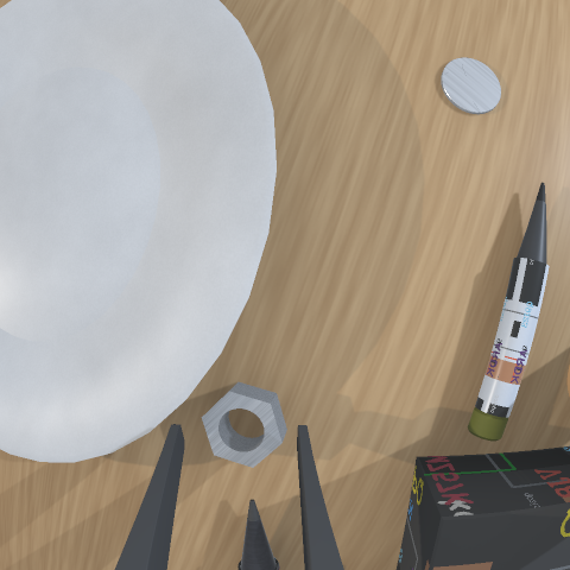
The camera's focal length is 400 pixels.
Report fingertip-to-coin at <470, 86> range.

~6.0 inches

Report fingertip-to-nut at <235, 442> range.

~0.8 inches

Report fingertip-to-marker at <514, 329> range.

~3.9 inches

